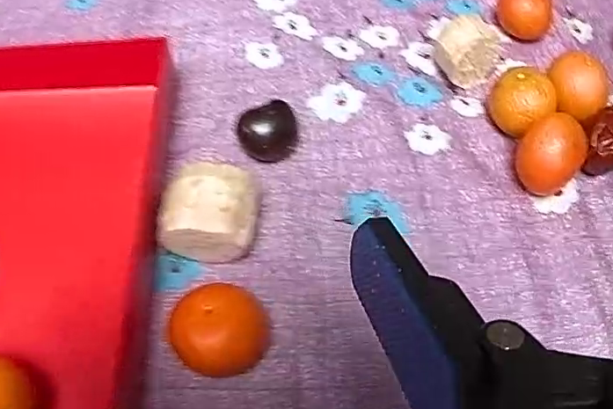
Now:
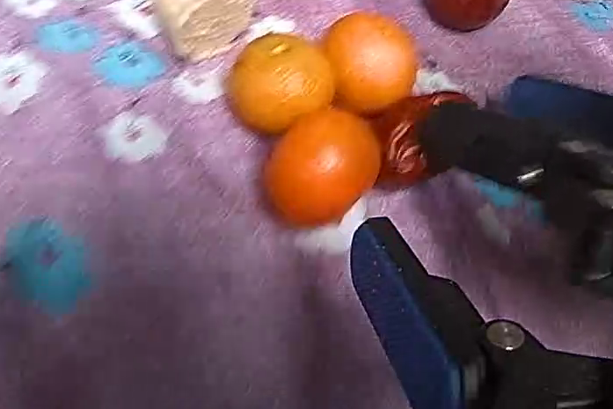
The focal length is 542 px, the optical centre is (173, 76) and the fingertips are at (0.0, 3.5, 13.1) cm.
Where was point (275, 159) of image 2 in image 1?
[519, 151]
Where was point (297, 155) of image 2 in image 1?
[533, 148]
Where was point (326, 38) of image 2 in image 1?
[548, 71]
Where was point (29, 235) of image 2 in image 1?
[363, 200]
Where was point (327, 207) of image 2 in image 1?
[553, 181]
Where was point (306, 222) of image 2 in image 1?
[541, 191]
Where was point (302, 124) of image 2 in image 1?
[536, 128]
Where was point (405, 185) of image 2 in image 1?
[602, 169]
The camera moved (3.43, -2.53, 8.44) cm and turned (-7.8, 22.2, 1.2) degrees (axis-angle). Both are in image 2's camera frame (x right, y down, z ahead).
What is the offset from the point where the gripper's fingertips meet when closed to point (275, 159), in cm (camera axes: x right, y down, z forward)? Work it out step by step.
Match in image 1: (519, 151)
Lens distortion: too large to triangulate
Estimated depth: about 14.3 cm
Right of the camera = (x - centre x) * depth / focal length = (275 - 173) * 14.3 / 542 = 2.7 cm
Down from the camera = (y - centre y) * depth / focal length = (159 - 76) * 14.3 / 542 = 2.2 cm
Offset = (right, down, depth) - fingertips = (2.7, 2.2, 14.3) - (0.0, 3.5, 13.1) = (2.7, -1.3, 1.2) cm
Is that point where the fingertips would close? maybe
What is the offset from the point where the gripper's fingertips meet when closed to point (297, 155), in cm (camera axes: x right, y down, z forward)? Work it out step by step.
Match in image 1: (533, 148)
Lens distortion: too large to triangulate
Estimated depth: about 13.8 cm
Right of the camera = (x - centre x) * depth / focal length = (297 - 173) * 13.8 / 542 = 3.2 cm
Down from the camera = (y - centre y) * depth / focal length = (155 - 76) * 13.8 / 542 = 2.0 cm
Offset = (right, down, depth) - fingertips = (3.2, 2.0, 13.8) - (0.0, 3.5, 13.1) = (3.2, -1.5, 0.7) cm
Is that point where the fingertips would close? maybe
